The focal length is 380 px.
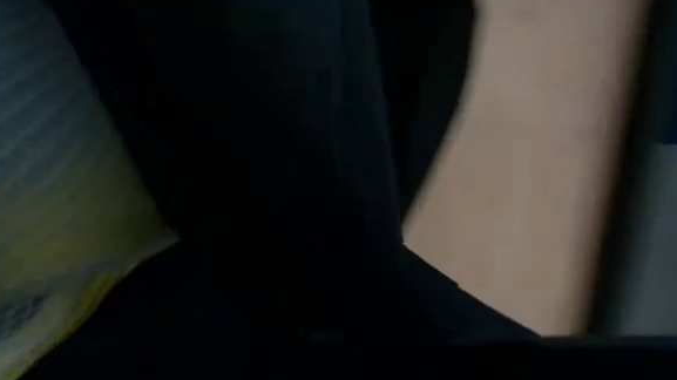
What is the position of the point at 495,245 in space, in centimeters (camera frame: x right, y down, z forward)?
(10.4, 3.7, 25.6)

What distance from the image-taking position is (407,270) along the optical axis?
0.080 metres

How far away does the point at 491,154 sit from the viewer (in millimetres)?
242

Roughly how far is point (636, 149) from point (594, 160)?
0.113 feet

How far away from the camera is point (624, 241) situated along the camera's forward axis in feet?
0.938

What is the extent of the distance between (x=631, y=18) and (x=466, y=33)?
13.0 centimetres

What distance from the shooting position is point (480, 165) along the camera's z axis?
24.1 cm

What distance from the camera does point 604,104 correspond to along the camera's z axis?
26.0 cm

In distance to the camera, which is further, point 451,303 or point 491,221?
point 491,221

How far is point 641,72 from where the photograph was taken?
26.4 centimetres

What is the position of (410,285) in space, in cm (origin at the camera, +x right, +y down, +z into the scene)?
(1.4, 1.8, 7.4)

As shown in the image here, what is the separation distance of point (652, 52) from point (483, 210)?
16.0cm

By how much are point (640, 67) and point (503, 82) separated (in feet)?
0.362

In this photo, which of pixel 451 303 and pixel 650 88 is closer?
pixel 451 303

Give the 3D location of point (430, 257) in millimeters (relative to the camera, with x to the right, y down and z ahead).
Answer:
(58, 43, 244)

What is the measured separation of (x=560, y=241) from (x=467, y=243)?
7.5 cm

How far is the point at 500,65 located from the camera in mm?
232

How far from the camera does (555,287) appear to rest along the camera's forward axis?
276 millimetres

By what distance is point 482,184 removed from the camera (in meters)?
0.244
